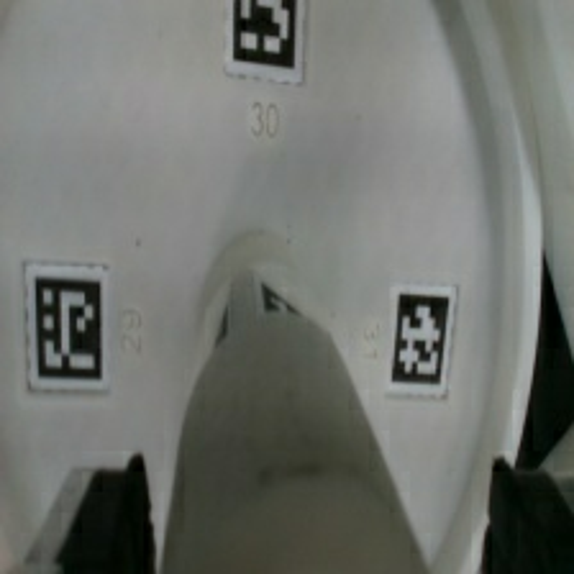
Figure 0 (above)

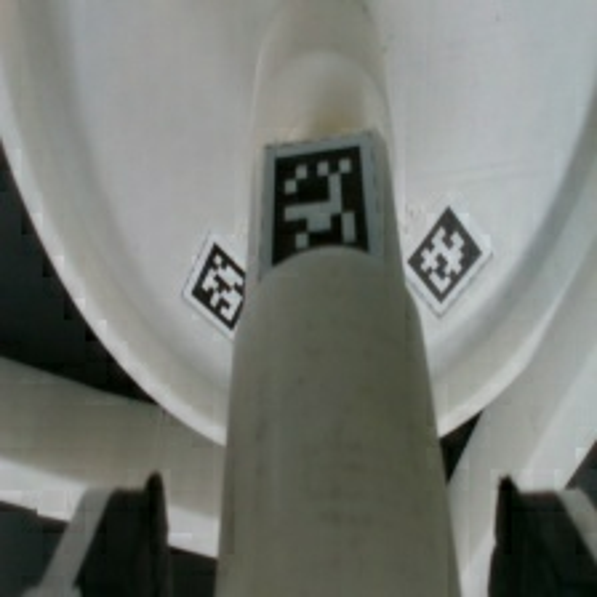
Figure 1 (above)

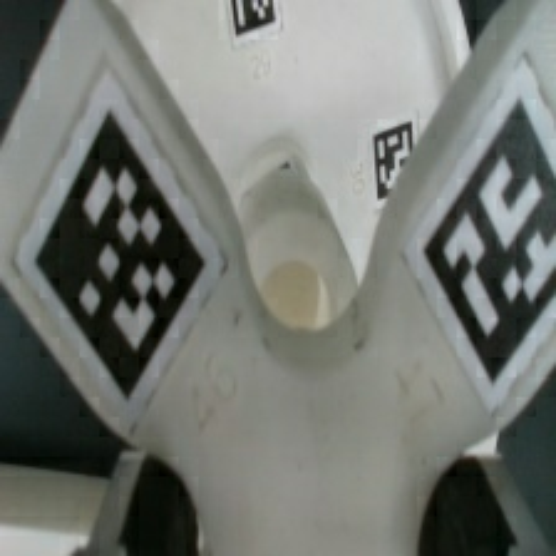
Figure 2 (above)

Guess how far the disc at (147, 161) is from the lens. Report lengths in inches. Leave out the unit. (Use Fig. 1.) 5.8
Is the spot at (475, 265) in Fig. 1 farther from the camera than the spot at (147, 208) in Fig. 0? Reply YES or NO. YES
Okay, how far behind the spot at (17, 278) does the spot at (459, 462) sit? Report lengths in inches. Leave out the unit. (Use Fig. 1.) 1.3
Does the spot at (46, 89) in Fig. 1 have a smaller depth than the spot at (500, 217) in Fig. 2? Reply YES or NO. NO
